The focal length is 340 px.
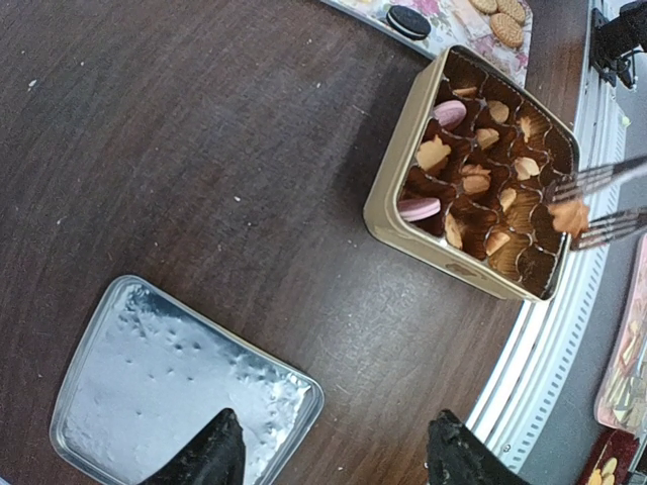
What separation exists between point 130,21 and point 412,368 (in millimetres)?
410

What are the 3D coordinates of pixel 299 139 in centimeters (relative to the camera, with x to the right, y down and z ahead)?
(-2.6, -9.1, 26.4)

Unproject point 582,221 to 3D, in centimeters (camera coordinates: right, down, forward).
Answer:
(18.6, -2.3, 20.5)

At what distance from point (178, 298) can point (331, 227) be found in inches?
5.14

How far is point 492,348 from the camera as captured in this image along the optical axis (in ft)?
1.004

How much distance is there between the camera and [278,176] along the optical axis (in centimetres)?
25.8

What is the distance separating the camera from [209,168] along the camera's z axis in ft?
0.804

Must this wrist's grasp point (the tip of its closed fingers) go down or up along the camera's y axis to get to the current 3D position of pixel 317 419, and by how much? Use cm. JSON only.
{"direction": "down", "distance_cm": 8.5}

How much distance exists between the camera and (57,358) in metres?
0.206

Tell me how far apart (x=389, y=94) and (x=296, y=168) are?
0.114 metres

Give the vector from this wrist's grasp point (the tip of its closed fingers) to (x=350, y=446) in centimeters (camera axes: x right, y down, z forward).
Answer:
(1.5, 11.6, 17.3)

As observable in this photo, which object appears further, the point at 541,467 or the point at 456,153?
the point at 541,467

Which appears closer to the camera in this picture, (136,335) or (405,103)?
(136,335)

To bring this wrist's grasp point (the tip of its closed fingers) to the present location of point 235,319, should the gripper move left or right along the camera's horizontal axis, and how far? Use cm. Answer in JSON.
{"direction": "left", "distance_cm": 7.5}

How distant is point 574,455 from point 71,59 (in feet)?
2.487

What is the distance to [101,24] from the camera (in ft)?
0.716

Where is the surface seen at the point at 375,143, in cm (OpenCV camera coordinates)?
(3.7, -9.3, 28.0)

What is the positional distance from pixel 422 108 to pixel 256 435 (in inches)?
11.31

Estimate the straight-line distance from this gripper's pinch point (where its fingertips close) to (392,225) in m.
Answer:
0.161

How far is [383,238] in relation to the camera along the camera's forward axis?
270 millimetres

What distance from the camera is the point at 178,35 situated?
23.8 cm

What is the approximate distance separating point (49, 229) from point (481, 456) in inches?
12.10

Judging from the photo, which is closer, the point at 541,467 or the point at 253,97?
the point at 253,97

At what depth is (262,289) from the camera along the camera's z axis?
25.3 centimetres

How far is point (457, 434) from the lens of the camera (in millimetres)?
75
